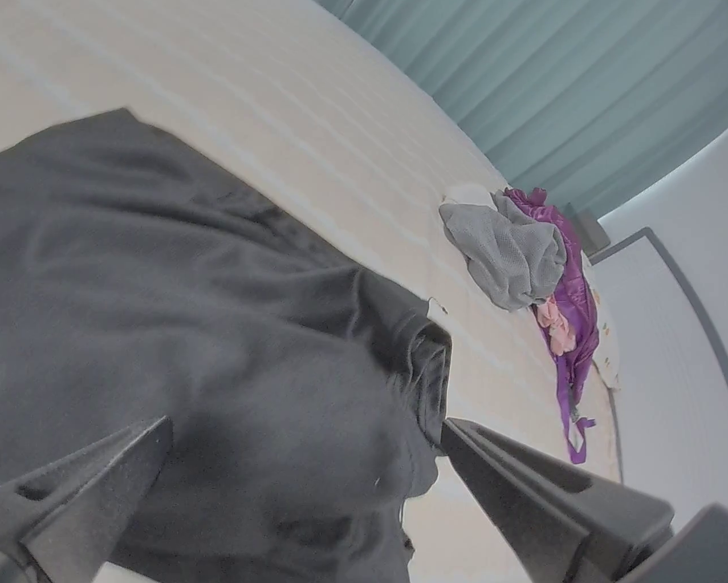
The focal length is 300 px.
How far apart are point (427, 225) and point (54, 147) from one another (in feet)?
1.24

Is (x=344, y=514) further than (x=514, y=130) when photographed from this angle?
No

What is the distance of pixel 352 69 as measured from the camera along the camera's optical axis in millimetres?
555

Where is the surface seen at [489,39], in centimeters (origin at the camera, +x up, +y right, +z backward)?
(111.9, 62.5, -105.6)

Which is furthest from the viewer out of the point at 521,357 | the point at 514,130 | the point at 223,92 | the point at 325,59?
the point at 514,130

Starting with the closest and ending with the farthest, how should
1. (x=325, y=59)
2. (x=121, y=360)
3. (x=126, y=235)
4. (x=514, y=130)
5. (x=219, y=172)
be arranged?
1. (x=121, y=360)
2. (x=126, y=235)
3. (x=219, y=172)
4. (x=325, y=59)
5. (x=514, y=130)

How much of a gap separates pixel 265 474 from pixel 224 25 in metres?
0.54

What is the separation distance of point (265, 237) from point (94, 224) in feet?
0.32

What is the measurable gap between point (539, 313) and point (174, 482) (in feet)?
2.06

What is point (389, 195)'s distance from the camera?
1.134 ft

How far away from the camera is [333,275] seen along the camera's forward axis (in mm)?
186

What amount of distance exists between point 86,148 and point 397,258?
10.48 inches

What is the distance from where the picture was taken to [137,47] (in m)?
0.18

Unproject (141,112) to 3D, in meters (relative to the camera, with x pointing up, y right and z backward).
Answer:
(0.138, -0.163, -0.160)

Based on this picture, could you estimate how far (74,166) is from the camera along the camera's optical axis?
0.10 meters

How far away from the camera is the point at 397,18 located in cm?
107.5

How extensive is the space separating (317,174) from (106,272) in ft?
0.68

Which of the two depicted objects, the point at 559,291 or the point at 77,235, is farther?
the point at 559,291

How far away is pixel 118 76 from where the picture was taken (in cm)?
15.6

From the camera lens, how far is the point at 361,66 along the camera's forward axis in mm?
626

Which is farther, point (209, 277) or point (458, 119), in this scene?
point (458, 119)

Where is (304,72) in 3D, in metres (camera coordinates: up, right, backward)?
(0.336, -0.079, -0.378)

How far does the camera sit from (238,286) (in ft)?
0.48
